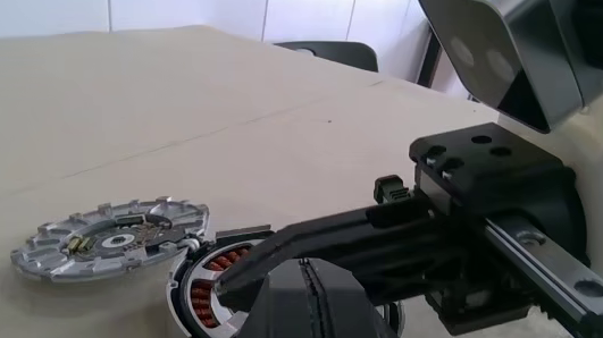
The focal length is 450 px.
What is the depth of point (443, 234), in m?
0.130
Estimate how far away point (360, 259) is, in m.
0.129
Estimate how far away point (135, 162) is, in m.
0.305
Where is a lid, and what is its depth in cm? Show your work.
Position in the image: (111, 239)
Endpoints: (18, 270), (207, 207)
Size in pixels = √((207 − 18)² + (270 − 207)²) = 199 px
Physical size ≈ 8.9 cm
Distance = focal length × physical size ÷ size in pixels = 450 × 8.9 ÷ 199 = 20.1 cm
